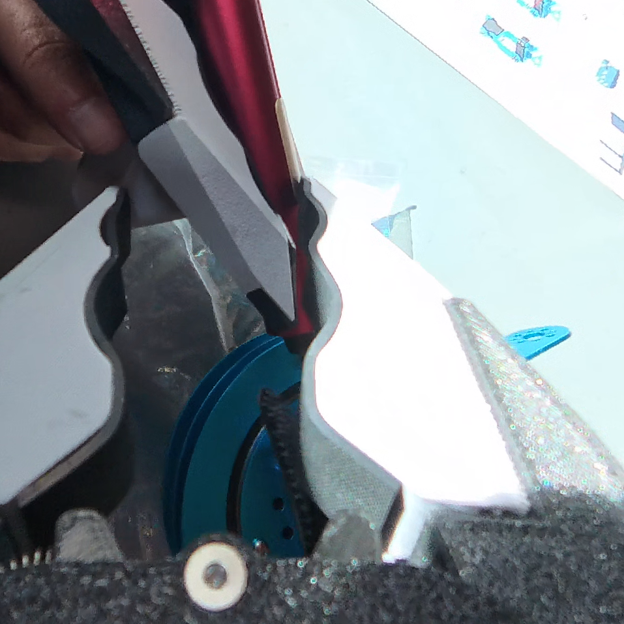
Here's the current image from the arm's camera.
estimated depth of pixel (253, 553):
0.181 meters
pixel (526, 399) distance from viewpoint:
0.083 meters
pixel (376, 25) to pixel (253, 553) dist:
0.282 meters
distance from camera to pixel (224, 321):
0.253 meters
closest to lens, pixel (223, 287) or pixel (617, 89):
Pixel (223, 287)
